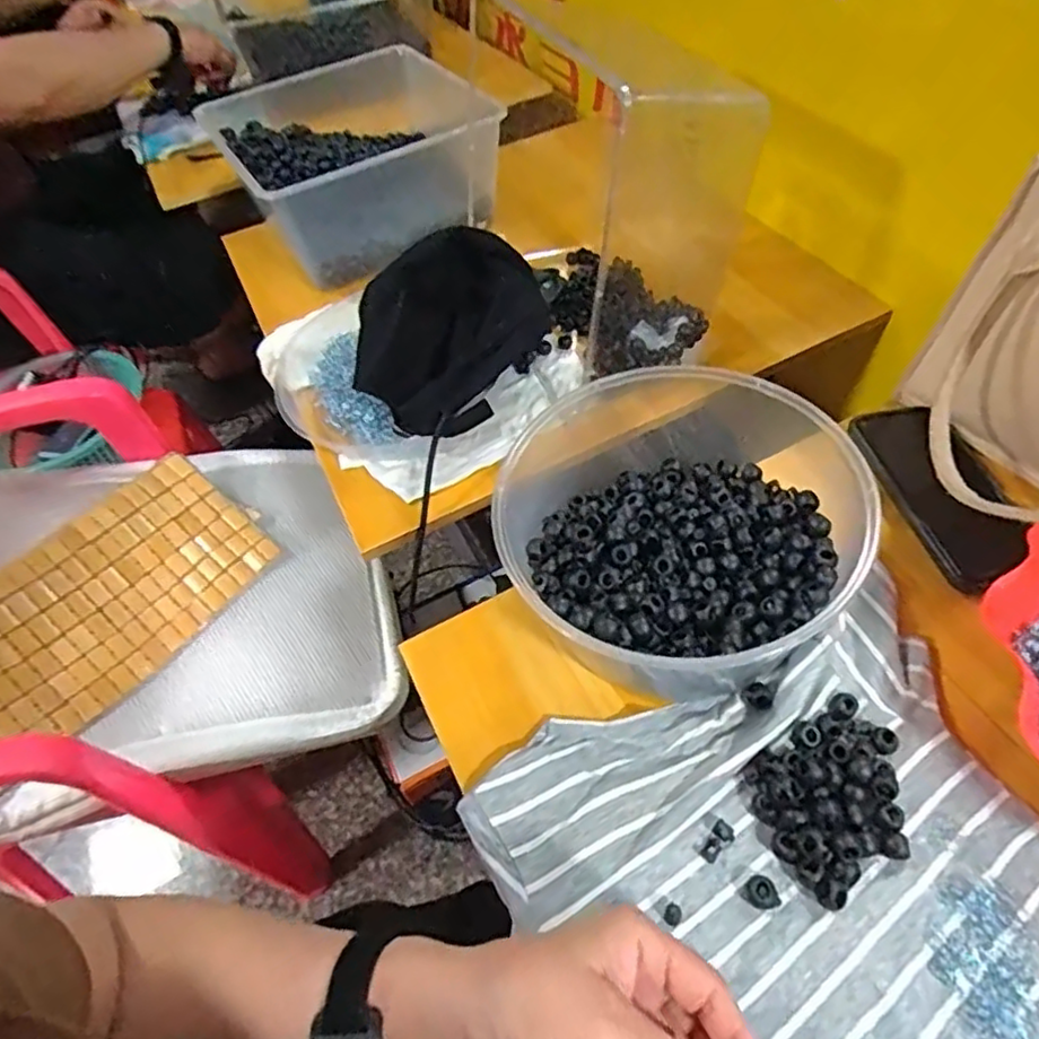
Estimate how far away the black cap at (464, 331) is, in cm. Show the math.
Edges: (519, 253), (380, 402)
Real size ≈ 17.7 cm
Size in the image = √((519 - 380)² + (402 - 253)²) = 204 px
Focal length ≈ 710 px
Depth = focal length × real size / size in the image = 710 × 17.7 / 204 = 61.6 cm
